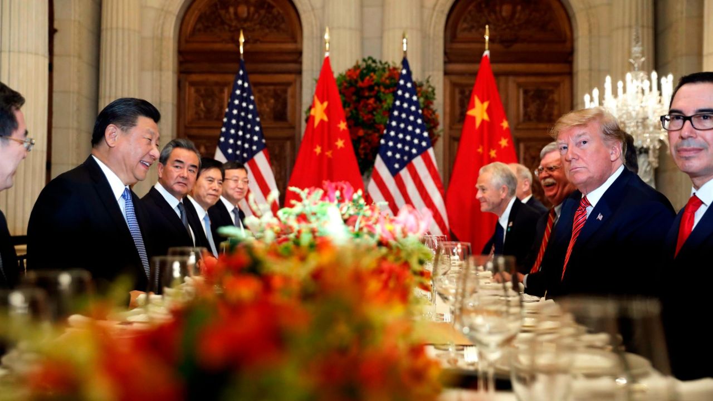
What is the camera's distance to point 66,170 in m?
8.16

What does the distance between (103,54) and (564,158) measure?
266 inches

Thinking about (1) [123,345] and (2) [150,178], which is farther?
(2) [150,178]

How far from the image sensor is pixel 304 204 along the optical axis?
210 cm

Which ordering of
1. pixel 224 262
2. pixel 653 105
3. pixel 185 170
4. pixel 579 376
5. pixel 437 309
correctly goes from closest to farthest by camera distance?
pixel 579 376 < pixel 224 262 < pixel 437 309 < pixel 185 170 < pixel 653 105

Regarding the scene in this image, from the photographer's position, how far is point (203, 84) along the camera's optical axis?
882 cm

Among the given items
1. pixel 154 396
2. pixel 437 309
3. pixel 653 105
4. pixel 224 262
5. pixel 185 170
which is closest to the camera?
pixel 154 396

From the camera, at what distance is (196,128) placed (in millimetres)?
8805

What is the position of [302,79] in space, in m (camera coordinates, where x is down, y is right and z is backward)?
(-1.57, -0.70, -8.62)

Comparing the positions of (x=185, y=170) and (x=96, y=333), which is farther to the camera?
(x=185, y=170)

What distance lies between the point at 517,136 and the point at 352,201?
667 centimetres

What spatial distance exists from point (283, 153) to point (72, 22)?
3.01 m

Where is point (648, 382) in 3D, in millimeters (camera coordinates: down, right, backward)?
(214, 343, -783)

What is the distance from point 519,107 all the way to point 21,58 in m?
5.85

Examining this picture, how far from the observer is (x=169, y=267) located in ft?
4.80

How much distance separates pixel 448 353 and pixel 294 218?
614 millimetres

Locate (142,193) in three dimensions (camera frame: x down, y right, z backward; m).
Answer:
(-0.09, -2.66, -8.29)

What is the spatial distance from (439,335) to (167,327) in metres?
0.48

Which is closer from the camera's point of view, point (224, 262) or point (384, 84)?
point (224, 262)

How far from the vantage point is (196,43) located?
8.77 metres

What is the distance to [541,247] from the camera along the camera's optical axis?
4.14m

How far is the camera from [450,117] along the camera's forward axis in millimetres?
8703

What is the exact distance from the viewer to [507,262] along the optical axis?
1.45 m
